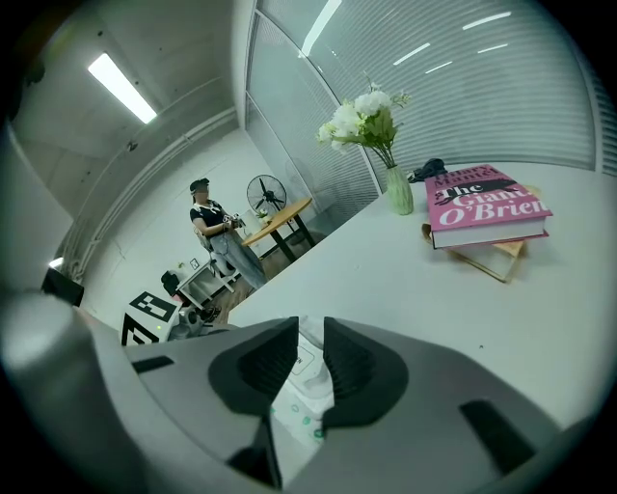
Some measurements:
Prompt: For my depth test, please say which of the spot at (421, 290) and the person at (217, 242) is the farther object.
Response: The person at (217, 242).

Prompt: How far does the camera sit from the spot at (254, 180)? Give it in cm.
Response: 240.2 centimeters.

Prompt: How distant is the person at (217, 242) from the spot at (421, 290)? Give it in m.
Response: 1.747 meters.

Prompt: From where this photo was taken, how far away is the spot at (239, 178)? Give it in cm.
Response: 258.1 centimeters.

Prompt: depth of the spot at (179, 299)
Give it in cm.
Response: 228.1 centimeters.

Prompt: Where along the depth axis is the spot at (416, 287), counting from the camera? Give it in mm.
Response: 180 millimeters.

